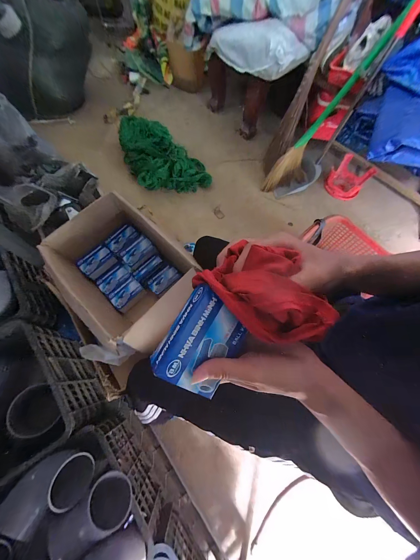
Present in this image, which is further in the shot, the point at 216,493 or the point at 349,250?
the point at 349,250

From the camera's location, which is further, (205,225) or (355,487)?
(205,225)

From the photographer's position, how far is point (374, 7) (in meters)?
1.053

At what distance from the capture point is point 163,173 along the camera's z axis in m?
1.148

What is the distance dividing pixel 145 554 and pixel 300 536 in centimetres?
89.8

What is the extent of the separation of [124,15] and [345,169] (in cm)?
201.7

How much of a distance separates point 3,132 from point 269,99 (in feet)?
4.636

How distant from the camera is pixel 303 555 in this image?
0.892 m

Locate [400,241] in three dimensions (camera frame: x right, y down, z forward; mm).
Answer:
(1111, -228, 1221)

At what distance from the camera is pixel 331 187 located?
4.212 feet

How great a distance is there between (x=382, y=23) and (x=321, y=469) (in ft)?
5.283

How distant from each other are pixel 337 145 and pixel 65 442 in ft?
6.434

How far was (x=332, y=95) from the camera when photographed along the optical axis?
1058 mm

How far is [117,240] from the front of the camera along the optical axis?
0.671 metres

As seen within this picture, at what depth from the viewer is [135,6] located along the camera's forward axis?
1562mm

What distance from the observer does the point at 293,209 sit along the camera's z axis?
4.083 ft

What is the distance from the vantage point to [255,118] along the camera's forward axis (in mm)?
1316

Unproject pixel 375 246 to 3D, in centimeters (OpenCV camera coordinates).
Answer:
(72.9, -14.7, 92.4)

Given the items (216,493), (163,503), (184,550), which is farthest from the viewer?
(216,493)

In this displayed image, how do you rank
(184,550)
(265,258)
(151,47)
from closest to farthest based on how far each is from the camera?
(265,258), (184,550), (151,47)

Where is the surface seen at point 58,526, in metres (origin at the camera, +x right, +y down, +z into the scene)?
(-0.315, 0.512, 0.435)

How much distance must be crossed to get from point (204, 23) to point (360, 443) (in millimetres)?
1713

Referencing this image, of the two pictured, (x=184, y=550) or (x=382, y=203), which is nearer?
(x=184, y=550)
